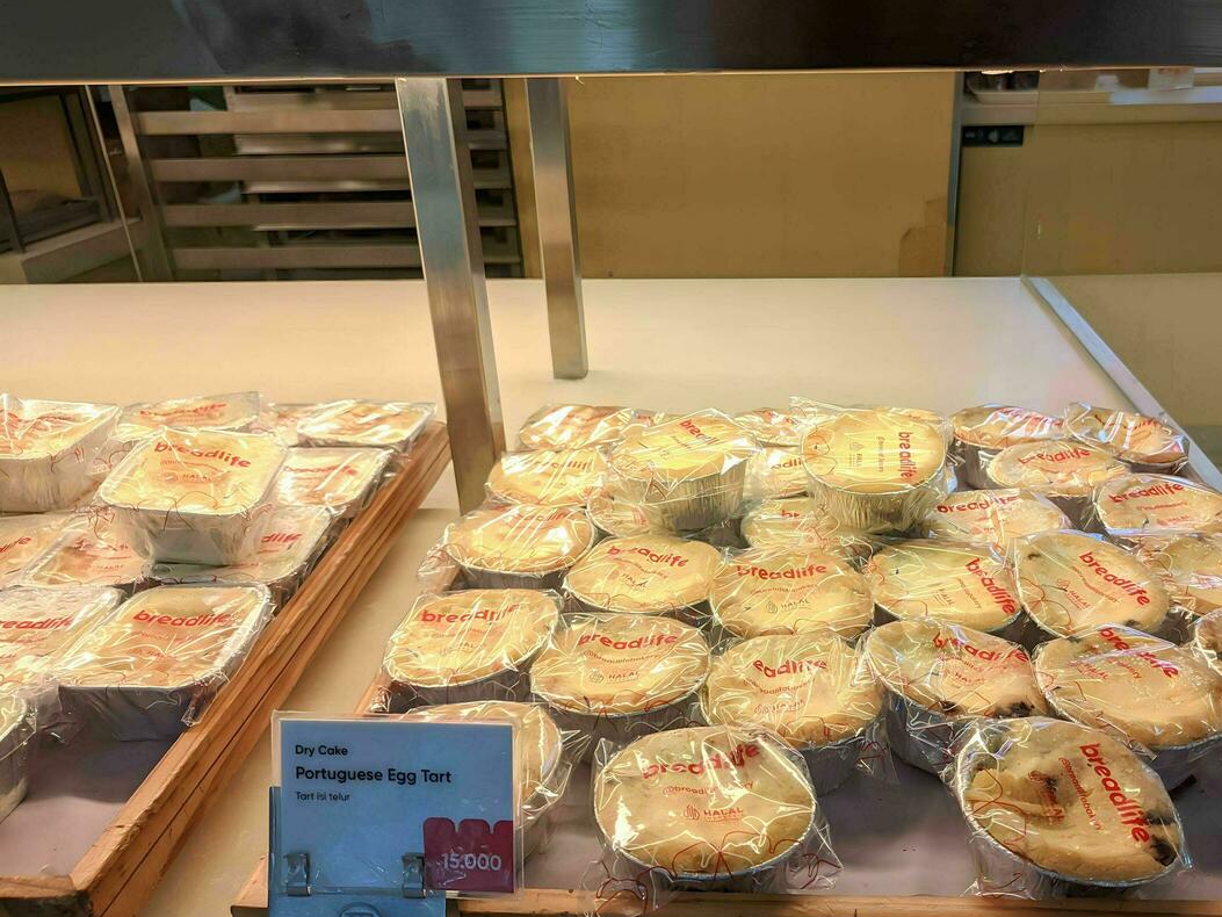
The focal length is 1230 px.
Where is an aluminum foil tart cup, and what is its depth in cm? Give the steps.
Position in the image: (1063, 813)
Opposite edges: (954, 770), (1188, 858)
Apparent span = √((1188 − 954)² + (858 − 770)²) = 250 px
Physical span ≈ 9.7 cm
Distance from the camera = focal length × physical span ÷ apparent span = 1230 × 9.7 ÷ 250 = 47.7 cm
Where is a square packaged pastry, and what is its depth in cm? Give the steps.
Position in the image: (159, 659)
Opposite edges: (63, 712), (268, 598)
Apparent span = √((268 − 63)² + (712 − 598)²) = 235 px
Physical span ≈ 10.8 cm
Distance from the camera = focal length × physical span ÷ apparent span = 1230 × 10.8 ÷ 235 = 56.5 cm
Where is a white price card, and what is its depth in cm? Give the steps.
Position in the image: (398, 803)
Opposite edges: (280, 781), (513, 821)
Apparent span = √((513 − 280)² + (821 − 781)²) = 236 px
Physical span ≈ 8.3 cm
Distance from the camera = focal length × physical span ÷ apparent span = 1230 × 8.3 ÷ 236 = 43.3 cm
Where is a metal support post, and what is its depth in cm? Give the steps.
Position in the image: (453, 275)
Opposite edges: (428, 78), (483, 499)
Apparent span = √((483 − 428)² + (499 − 78)²) = 425 px
Physical span ≈ 22.5 cm
Distance from the camera = focal length × physical span ÷ apparent span = 1230 × 22.5 ÷ 425 = 65.1 cm
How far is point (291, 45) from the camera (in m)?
0.38
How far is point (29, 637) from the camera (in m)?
0.59
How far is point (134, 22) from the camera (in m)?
0.38
